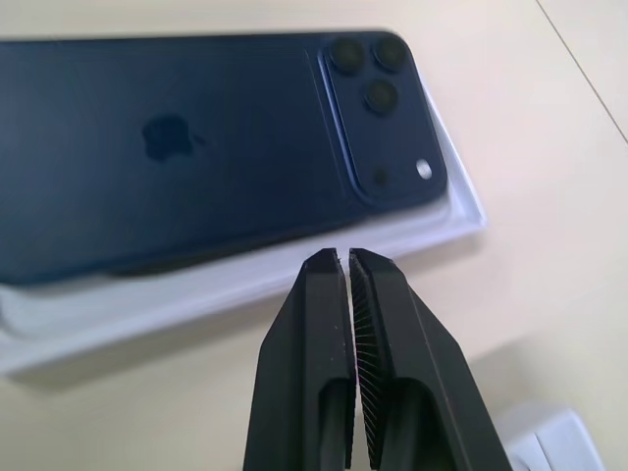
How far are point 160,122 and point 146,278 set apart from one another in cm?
5.2

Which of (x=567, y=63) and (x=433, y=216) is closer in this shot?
(x=433, y=216)

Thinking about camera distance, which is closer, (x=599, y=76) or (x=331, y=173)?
(x=331, y=173)

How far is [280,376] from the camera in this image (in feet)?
0.20

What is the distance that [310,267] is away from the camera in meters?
0.08

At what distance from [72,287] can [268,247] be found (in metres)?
0.06

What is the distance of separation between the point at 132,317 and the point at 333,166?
85mm

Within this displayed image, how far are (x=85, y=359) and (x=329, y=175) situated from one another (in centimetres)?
10.1

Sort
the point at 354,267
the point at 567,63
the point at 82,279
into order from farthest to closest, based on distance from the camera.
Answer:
1. the point at 567,63
2. the point at 82,279
3. the point at 354,267

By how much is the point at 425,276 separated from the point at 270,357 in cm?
10.7

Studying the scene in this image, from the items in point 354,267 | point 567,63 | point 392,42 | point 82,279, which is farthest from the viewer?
point 567,63

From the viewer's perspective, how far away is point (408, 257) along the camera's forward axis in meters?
0.16

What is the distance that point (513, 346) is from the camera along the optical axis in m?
0.16

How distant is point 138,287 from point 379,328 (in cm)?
8.7

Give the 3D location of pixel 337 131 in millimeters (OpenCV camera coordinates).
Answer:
(11, -39, 147)

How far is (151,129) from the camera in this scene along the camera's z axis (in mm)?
128

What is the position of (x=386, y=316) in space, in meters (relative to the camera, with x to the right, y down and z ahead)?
(0.013, 0.014, 0.068)

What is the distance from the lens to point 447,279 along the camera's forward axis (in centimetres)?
15.9

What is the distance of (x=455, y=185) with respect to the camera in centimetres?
17.3

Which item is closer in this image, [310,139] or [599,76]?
[310,139]

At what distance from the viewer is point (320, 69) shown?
0.15m

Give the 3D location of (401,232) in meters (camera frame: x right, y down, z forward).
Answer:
(0.038, -0.001, 0.158)

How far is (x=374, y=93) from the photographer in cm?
15.5
